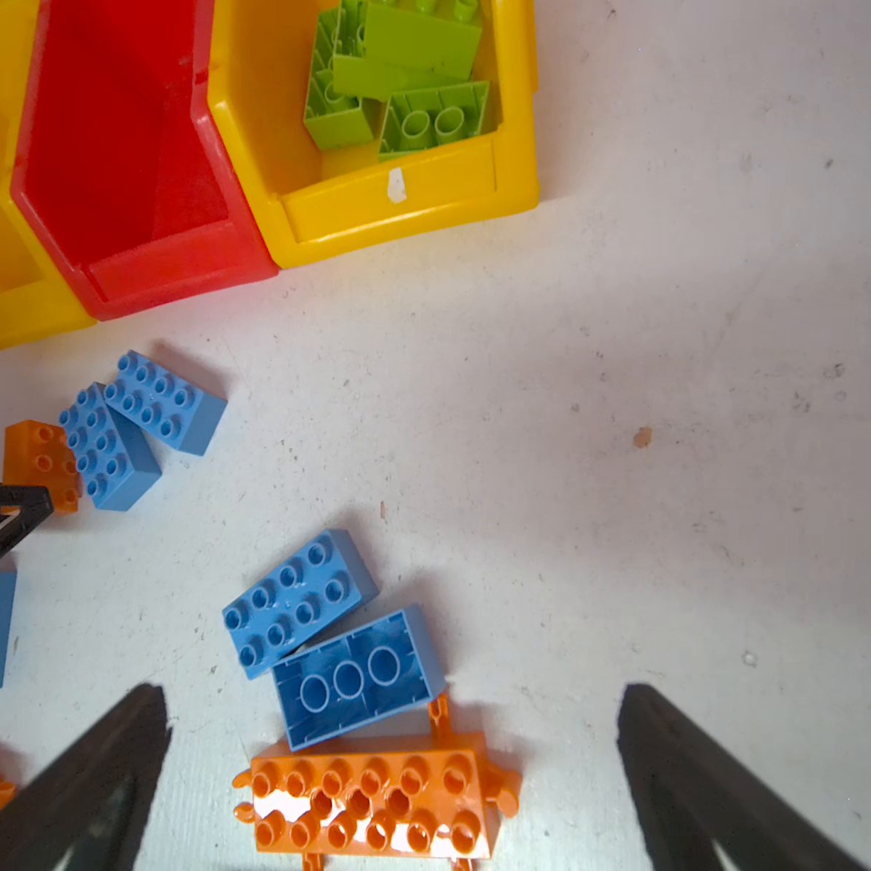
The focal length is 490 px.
Would a hand coming straight in from the left edge of the frame pass the green brick at [435, 116]'s horizontal position before reaching the pronged orange lego at [38, 461]'s? Answer: No.
If the arm reached for the image centre instead of the red bin at [125, 186], which way would it need to shift to reach the red bin at [125, 186], left or right? Answer: Left.
Moving the pronged orange lego at [38, 461] the greatest distance sideways to touch a side border, which border, right or left, would it touch? Answer: Right.
